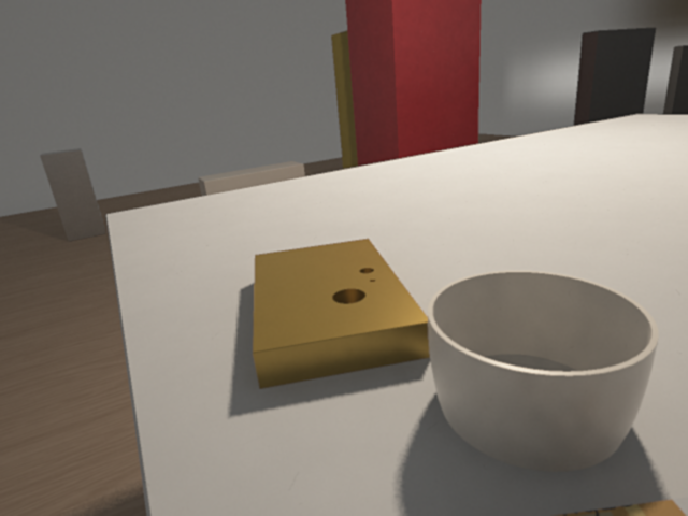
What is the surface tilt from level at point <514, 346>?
77 degrees

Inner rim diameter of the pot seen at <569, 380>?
10.0 cm

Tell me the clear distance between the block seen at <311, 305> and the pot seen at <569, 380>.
1.4 cm

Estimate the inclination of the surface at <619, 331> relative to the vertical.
2 degrees

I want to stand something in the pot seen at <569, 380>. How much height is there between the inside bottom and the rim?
5.5 cm

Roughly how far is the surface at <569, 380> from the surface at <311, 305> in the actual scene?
18.1 cm

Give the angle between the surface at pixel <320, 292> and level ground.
0 degrees

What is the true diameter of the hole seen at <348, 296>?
2.5 cm

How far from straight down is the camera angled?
69 degrees

